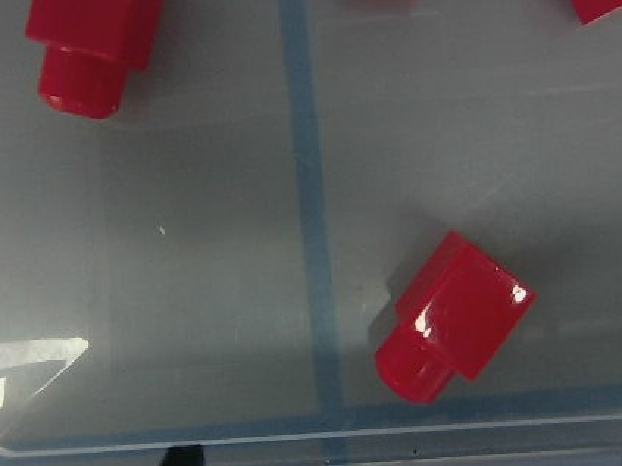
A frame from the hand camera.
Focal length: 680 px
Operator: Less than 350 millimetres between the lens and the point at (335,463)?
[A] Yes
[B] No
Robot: A
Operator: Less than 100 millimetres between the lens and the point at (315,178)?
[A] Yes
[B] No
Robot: B
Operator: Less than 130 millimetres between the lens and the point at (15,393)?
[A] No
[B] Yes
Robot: A
